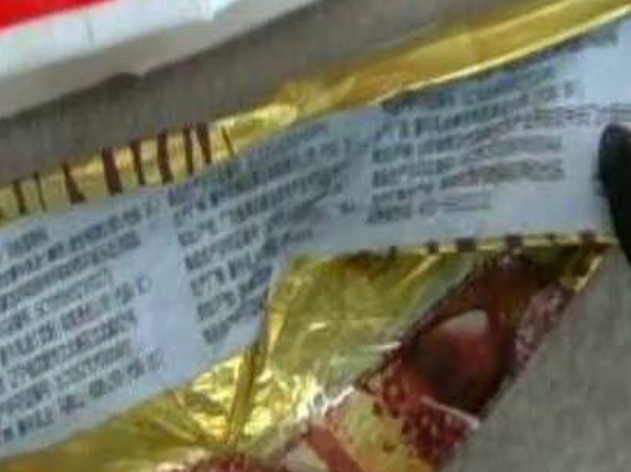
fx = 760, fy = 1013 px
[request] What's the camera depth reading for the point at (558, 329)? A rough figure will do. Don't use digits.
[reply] one hundred sixty-four millimetres
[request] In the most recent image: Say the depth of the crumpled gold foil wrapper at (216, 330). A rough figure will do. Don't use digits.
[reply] one hundred forty-two millimetres
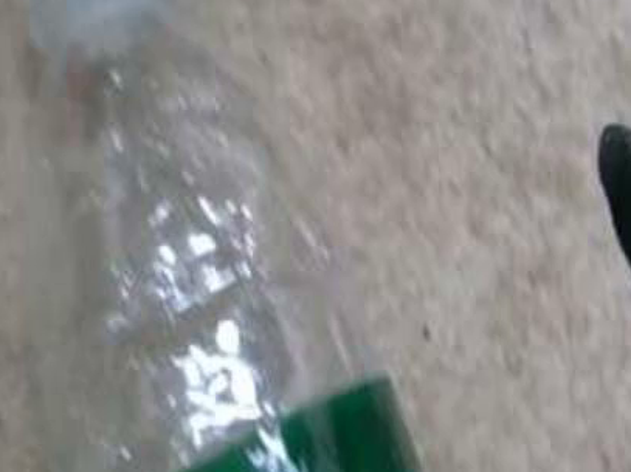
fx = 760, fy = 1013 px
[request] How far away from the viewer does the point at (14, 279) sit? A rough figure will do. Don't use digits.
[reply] one hundred sixty-nine millimetres
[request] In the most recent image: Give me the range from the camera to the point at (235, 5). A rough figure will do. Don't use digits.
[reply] two hundred fourteen millimetres
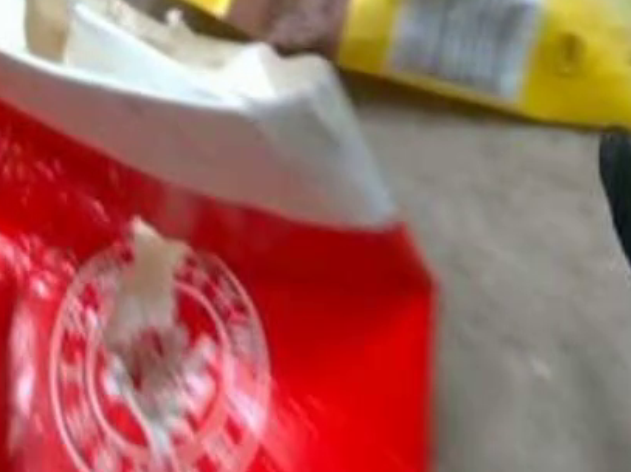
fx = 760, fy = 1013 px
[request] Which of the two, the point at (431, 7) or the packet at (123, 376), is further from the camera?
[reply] the point at (431, 7)
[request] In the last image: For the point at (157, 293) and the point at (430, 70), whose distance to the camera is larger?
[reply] the point at (430, 70)
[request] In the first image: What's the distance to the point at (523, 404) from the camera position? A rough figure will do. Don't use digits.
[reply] one hundred sixty-four millimetres
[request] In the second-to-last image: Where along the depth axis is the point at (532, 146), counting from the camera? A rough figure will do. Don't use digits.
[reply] two hundred forty-four millimetres
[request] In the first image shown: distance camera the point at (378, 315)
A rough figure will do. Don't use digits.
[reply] one hundred forty-three millimetres
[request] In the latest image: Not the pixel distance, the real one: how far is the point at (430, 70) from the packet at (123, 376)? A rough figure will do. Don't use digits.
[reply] ninety-three millimetres
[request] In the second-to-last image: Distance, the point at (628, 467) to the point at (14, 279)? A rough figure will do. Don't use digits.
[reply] one hundred seventy millimetres
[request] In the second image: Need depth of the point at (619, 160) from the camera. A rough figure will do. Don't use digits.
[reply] one hundred twenty-three millimetres
